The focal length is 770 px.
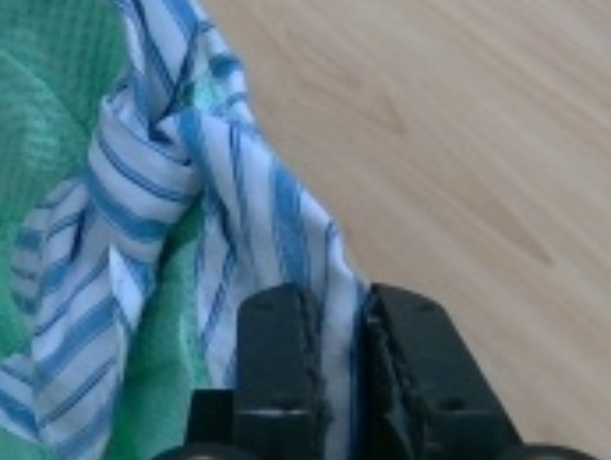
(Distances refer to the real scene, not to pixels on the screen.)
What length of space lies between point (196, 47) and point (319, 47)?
0.201 metres

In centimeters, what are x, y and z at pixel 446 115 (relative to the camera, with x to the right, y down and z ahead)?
(5.4, -4.3, 30.1)

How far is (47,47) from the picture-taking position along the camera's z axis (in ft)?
0.380

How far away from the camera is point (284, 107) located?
28.5cm

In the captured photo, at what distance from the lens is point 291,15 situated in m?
0.312

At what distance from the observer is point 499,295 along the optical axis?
261 millimetres

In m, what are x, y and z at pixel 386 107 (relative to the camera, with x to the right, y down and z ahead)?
(0.030, -0.045, 0.297)

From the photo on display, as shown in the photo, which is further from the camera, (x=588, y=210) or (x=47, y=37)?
(x=588, y=210)

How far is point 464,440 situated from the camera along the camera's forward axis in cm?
7.0

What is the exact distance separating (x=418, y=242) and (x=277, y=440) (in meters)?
0.200

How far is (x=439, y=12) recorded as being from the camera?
33.3cm

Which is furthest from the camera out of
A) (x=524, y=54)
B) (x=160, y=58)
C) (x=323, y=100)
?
(x=524, y=54)

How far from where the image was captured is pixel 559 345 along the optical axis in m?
0.256

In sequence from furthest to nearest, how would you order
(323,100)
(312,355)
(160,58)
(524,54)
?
1. (524,54)
2. (323,100)
3. (160,58)
4. (312,355)

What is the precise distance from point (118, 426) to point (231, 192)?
0.047 m

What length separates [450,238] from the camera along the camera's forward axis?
0.270m

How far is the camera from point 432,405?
72mm

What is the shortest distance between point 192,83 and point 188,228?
0.066 feet

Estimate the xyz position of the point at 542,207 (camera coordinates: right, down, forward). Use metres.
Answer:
(0.086, -0.008, 0.287)

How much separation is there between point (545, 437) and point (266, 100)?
0.150m

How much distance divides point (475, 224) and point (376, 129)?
5.1 centimetres

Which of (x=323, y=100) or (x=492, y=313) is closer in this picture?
(x=492, y=313)

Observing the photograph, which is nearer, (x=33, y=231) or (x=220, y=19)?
(x=33, y=231)
